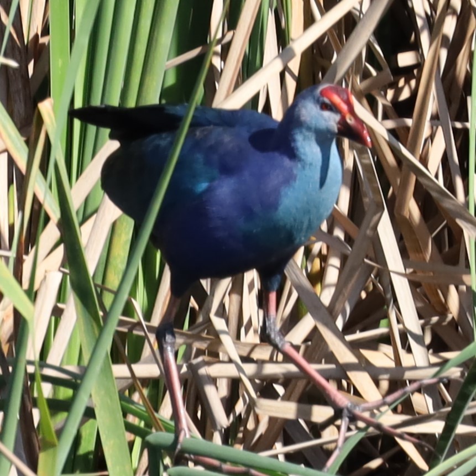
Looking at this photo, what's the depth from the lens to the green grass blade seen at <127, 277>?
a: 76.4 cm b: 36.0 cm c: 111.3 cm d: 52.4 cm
c
